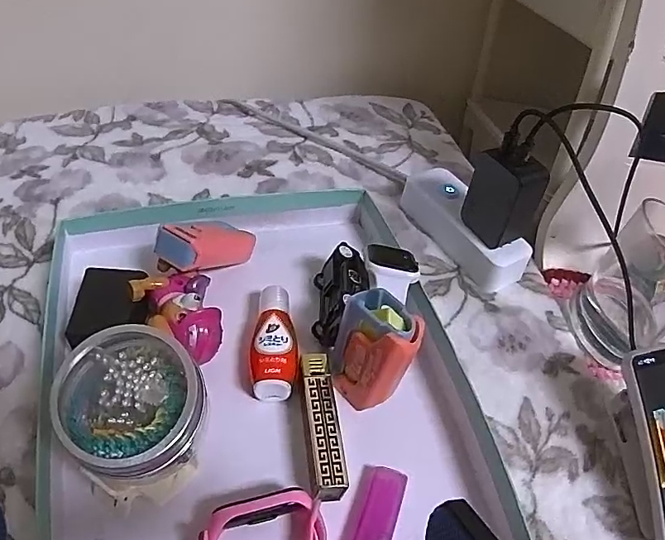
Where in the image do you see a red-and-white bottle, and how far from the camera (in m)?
[272, 354], 0.278 m

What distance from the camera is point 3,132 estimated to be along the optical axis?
468mm

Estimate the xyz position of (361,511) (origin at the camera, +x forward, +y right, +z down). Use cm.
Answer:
(23.7, 1.9, 12.0)

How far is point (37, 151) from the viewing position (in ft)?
1.450

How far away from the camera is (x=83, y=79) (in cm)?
50.1

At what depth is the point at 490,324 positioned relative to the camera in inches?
14.02

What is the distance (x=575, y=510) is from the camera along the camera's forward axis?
0.261 m

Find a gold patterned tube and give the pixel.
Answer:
(322, 427)

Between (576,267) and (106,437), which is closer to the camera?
(106,437)

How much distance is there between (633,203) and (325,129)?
1.011 feet

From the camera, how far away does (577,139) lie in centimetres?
44.2

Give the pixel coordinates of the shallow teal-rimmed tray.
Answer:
[46, 431]

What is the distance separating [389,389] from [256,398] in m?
0.075

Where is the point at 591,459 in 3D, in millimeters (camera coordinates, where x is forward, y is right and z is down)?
(288, 177, 112)

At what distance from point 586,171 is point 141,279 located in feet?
1.110

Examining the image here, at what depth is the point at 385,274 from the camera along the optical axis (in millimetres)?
302

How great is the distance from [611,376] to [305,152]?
0.333m

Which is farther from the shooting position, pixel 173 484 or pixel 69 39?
pixel 69 39

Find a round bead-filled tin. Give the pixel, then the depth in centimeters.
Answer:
[129, 402], 19.9 centimeters

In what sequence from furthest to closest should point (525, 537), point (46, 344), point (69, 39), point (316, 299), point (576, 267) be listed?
1. point (69, 39)
2. point (576, 267)
3. point (316, 299)
4. point (46, 344)
5. point (525, 537)

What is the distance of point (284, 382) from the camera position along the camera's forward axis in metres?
0.268
